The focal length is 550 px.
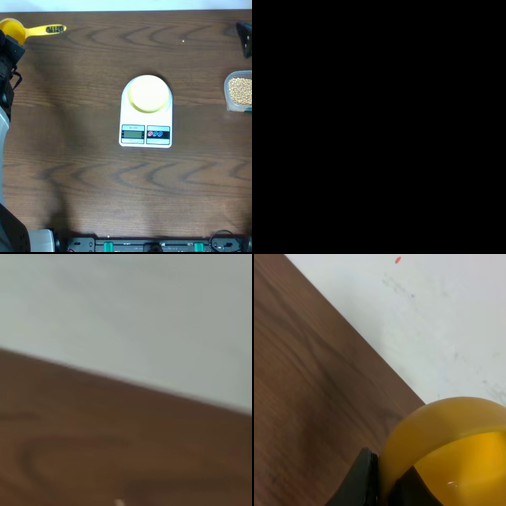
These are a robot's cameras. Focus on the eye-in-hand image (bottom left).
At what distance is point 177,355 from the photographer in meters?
0.477

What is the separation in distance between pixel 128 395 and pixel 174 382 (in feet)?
0.149

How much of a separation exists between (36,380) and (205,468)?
193 mm

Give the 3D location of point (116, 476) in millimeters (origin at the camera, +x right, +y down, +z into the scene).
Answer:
(-8, 78, 462)

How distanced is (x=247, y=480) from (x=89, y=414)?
0.152 m

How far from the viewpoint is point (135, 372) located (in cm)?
51.9

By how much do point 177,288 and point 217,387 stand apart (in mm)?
107

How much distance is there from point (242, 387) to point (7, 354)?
0.252m

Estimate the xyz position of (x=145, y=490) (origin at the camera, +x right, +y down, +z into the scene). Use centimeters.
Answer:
(1.5, 8.7, 45.0)

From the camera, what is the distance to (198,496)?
1.442 ft

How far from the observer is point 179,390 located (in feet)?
1.671

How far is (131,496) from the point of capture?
1.466 ft

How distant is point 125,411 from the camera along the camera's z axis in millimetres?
506

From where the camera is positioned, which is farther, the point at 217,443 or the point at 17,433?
the point at 17,433

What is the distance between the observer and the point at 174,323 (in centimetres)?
45.2

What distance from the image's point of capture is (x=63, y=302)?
49.2 centimetres

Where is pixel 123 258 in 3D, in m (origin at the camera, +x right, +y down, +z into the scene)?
(-0.002, -0.096, 0.424)

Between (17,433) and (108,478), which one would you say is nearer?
(108,478)

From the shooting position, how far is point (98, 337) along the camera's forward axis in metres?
0.504

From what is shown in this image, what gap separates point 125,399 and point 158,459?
2.92 inches
